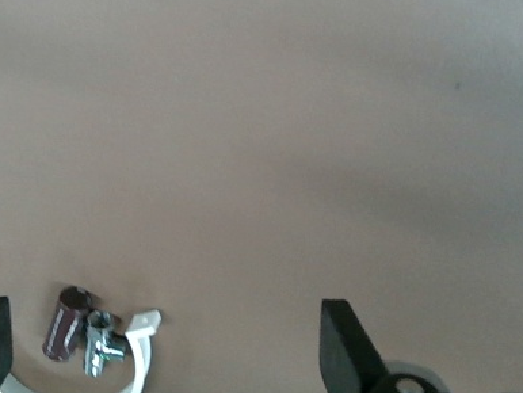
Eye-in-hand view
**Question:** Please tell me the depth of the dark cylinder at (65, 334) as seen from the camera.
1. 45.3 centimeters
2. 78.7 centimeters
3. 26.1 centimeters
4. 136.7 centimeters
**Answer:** 1. 45.3 centimeters

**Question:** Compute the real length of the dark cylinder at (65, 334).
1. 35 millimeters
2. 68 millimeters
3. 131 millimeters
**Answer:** 2. 68 millimeters

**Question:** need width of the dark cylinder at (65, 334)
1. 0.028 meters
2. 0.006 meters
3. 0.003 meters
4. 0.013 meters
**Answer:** 1. 0.028 meters

